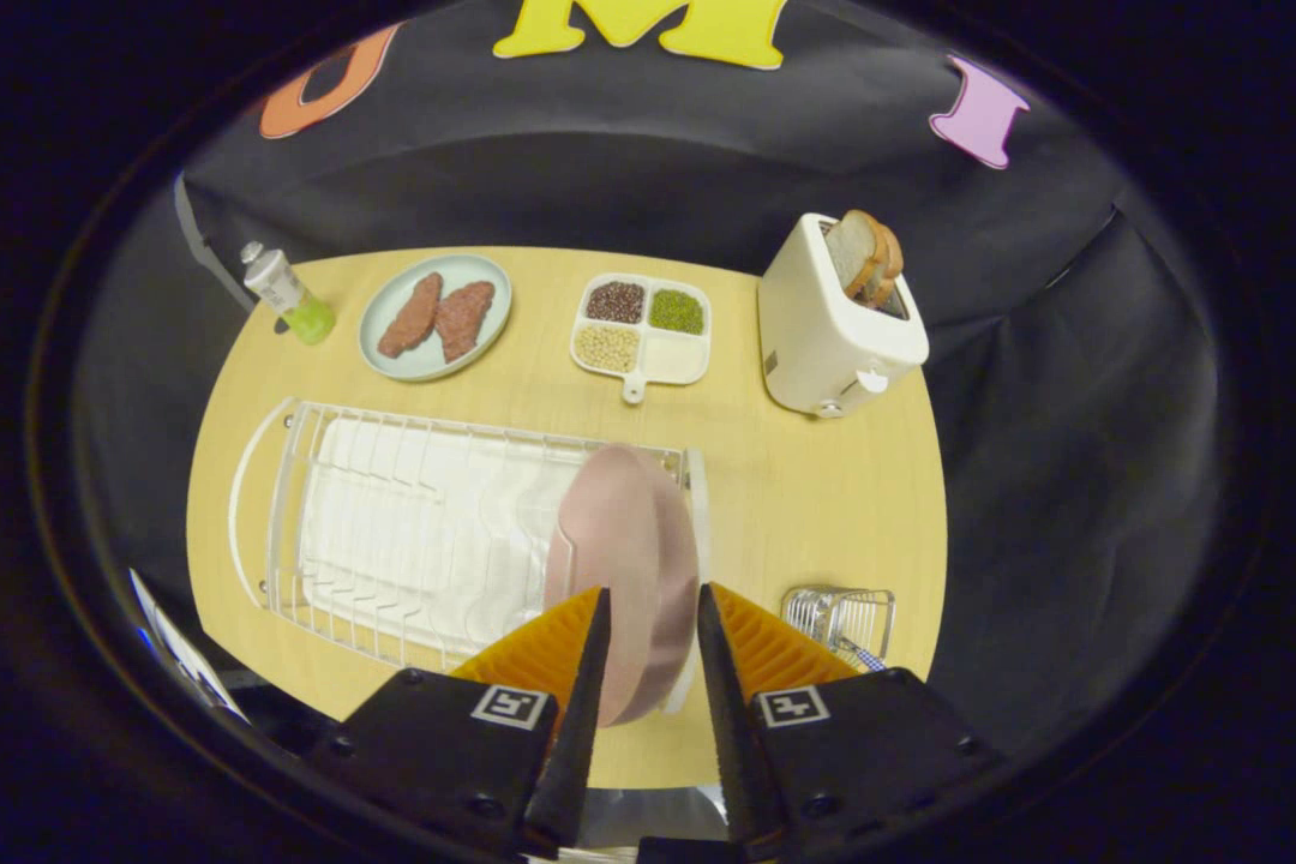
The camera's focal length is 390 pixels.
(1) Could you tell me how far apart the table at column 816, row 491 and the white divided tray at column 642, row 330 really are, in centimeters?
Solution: 30.3
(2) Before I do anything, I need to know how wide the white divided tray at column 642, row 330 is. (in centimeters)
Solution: 16.9
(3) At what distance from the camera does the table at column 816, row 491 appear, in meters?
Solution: 0.423
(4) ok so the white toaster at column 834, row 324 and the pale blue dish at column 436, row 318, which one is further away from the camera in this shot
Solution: pale blue dish
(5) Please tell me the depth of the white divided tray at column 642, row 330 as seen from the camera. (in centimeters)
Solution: 45.4
